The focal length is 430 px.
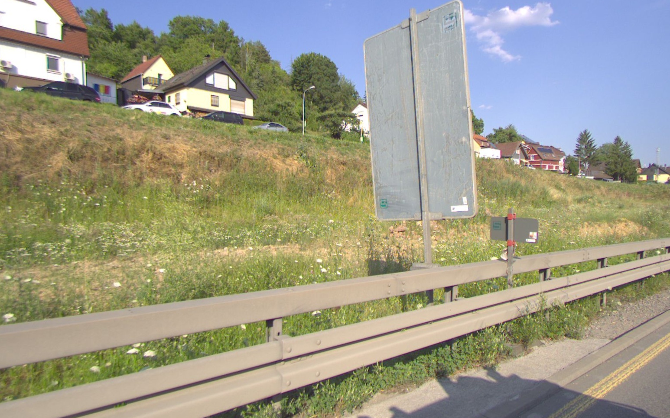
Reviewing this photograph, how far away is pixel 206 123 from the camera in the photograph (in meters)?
28.2

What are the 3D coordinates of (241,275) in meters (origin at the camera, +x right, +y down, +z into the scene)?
(-1.33, 0.91, 6.14)

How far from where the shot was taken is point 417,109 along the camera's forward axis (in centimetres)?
448

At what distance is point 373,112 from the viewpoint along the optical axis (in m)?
4.90

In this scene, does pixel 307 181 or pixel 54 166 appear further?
pixel 307 181

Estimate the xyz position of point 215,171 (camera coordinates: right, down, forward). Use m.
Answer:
(-6.32, -1.91, 22.86)

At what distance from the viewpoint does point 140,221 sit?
15140 mm

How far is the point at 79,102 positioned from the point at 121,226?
15.1 m

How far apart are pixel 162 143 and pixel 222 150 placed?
3.61m

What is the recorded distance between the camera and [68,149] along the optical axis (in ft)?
58.0

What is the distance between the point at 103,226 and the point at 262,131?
20829mm

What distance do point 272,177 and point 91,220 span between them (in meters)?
10.8

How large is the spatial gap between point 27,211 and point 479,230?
17.0 meters

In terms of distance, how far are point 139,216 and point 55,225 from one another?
8.80 ft

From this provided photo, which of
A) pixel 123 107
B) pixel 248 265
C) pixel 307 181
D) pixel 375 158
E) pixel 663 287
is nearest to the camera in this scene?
pixel 375 158

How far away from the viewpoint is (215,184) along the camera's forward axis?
20.1 meters

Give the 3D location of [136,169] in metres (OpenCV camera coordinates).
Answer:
(-8.83, -1.67, 19.36)

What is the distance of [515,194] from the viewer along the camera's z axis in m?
37.9

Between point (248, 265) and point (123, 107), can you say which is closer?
point (248, 265)

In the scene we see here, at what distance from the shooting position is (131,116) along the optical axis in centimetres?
2467

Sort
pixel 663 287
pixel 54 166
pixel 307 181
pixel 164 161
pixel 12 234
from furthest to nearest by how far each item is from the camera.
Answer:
pixel 307 181, pixel 164 161, pixel 54 166, pixel 12 234, pixel 663 287

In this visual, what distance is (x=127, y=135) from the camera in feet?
70.4

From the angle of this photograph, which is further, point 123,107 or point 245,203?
point 123,107
